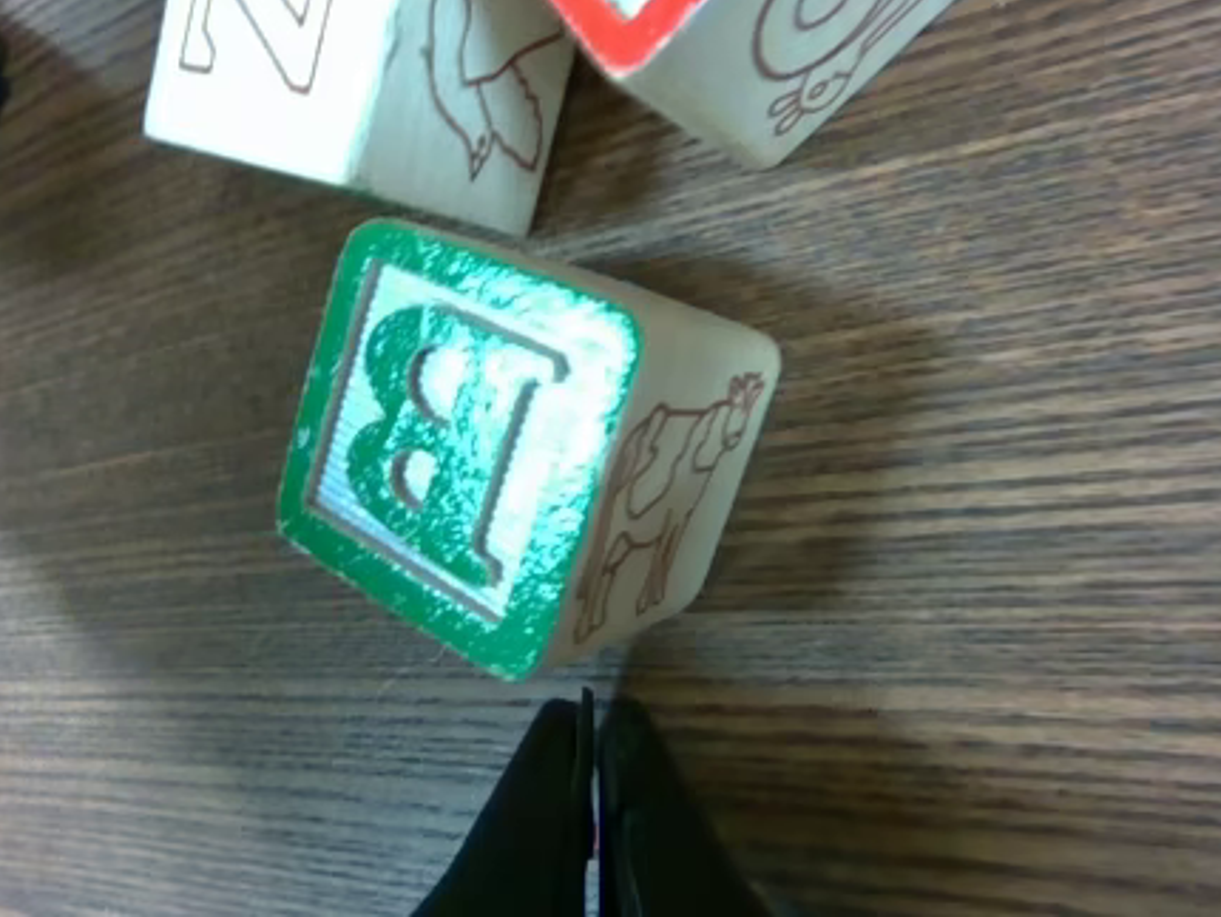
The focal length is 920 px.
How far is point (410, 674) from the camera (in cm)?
11.2
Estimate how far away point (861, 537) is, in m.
0.085
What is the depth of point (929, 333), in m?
0.082
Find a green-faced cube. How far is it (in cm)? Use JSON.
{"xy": [538, 404], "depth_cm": 6.7}
